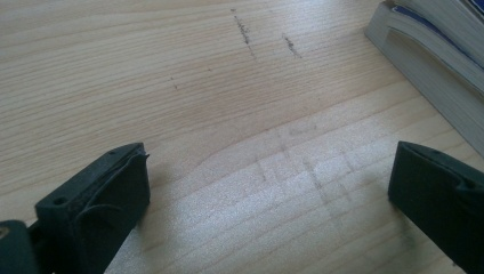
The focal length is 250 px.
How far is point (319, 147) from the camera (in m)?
0.105
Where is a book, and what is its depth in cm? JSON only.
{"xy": [426, 53], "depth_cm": 10.8}
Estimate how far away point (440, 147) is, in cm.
10.5
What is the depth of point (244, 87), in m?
0.120
